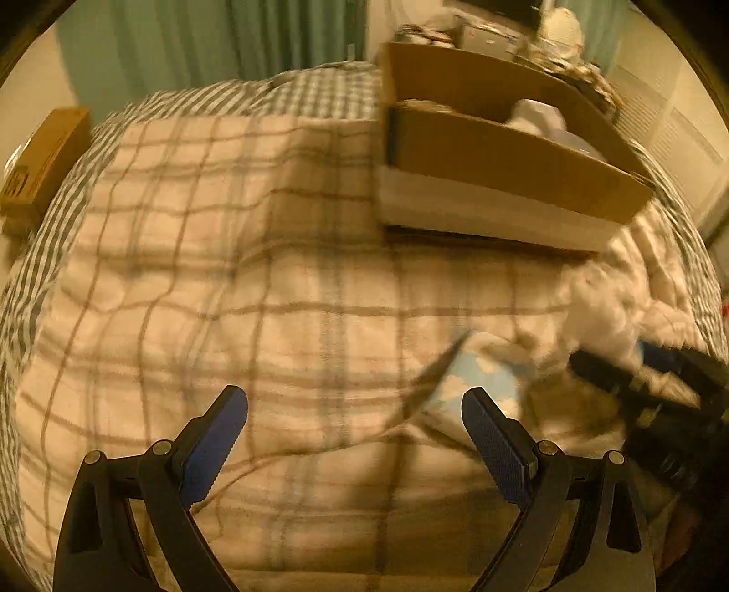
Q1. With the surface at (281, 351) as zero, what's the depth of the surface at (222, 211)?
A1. 5.6 cm.

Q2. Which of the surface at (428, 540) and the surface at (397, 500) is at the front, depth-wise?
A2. The surface at (428, 540).

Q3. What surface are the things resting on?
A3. They are resting on a rumpled, light-coloured checked cloth.

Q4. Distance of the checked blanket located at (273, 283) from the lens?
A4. 17.6 cm.

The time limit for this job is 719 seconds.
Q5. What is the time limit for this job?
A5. 719 seconds

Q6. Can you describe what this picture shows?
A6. A gripper's two dark jaws reach over a rumpled checked cloth with a blue and cream item on it, an open cardboard box behind it, and another dark gripper at the right holding something pale.

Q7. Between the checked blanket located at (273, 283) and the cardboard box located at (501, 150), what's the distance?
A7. 15.7 cm.

